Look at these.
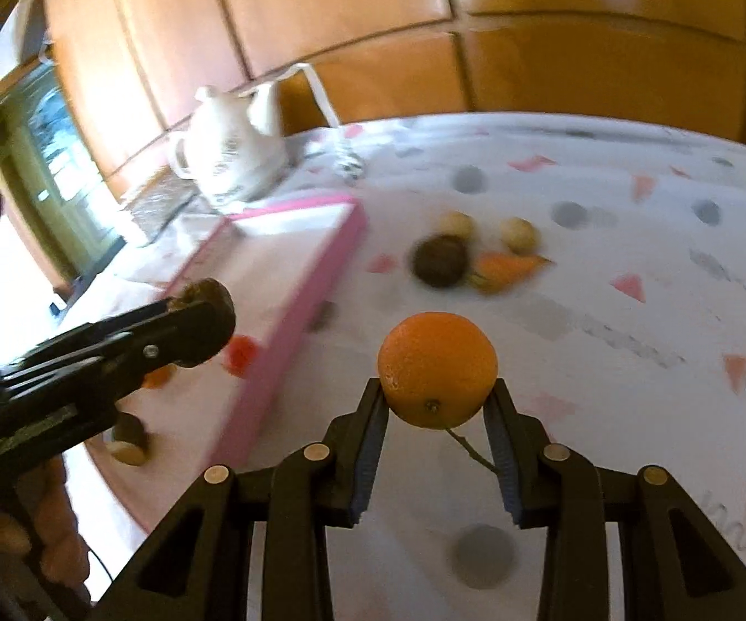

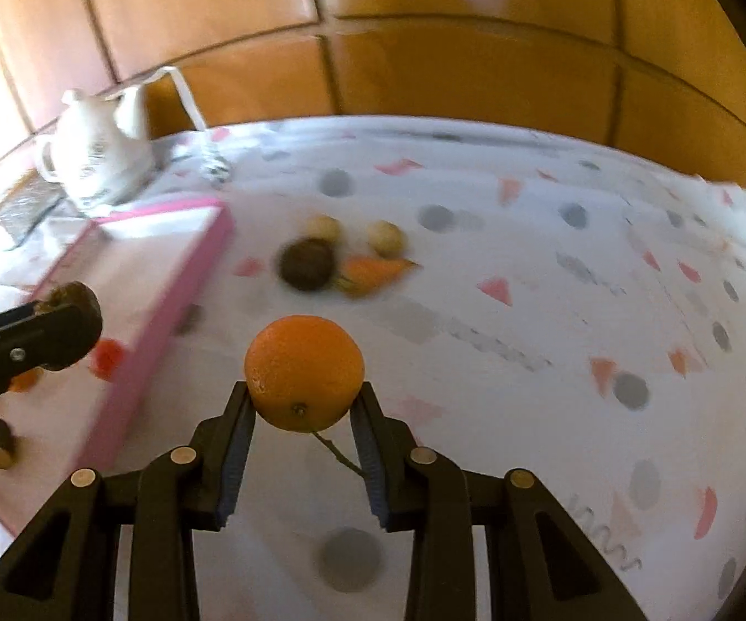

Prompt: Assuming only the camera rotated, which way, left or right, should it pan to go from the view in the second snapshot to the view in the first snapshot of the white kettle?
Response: left

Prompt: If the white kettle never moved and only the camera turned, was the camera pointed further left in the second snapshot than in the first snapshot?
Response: no

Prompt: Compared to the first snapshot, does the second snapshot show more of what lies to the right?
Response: yes

